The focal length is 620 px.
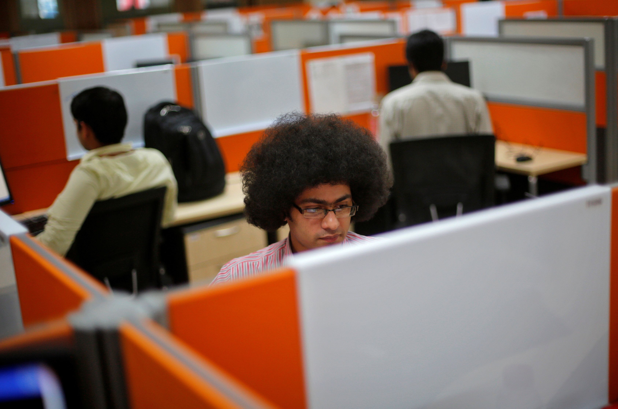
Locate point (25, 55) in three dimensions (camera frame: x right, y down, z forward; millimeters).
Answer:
(-1983, -1043, 4363)

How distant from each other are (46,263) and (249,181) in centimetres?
64

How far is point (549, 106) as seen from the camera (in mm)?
3324

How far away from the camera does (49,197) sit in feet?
9.25

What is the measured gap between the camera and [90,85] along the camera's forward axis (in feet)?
9.49

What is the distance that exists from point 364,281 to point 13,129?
2.36 meters

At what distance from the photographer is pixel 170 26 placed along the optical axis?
7.08 metres

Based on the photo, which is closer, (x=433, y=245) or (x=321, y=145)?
(x=433, y=245)

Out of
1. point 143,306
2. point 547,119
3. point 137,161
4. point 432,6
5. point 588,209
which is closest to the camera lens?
point 143,306

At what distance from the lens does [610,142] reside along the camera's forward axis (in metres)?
3.27

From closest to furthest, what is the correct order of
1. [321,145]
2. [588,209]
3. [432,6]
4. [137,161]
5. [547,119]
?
1. [588,209]
2. [321,145]
3. [137,161]
4. [547,119]
5. [432,6]

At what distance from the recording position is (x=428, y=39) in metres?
2.98

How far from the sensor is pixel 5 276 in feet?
3.65

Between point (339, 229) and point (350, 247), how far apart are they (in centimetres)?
64

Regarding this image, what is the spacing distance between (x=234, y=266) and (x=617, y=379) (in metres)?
0.76

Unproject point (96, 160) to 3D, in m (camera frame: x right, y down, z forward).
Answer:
(-0.76, -0.16, 2.24)

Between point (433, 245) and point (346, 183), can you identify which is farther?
point (346, 183)

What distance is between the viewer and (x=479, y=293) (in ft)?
2.78

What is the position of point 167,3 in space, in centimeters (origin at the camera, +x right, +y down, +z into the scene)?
(-242, -344, 1068)

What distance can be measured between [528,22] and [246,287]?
384 centimetres

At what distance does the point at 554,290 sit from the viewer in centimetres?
92

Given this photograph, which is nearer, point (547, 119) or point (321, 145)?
point (321, 145)

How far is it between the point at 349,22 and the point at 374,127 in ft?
6.08
